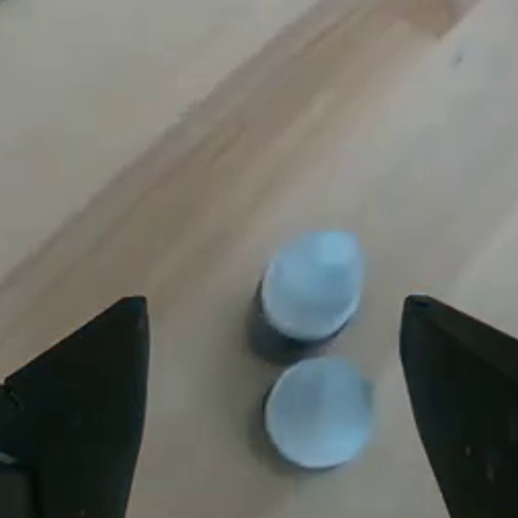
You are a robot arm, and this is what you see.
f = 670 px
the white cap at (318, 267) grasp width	1.7 cm.
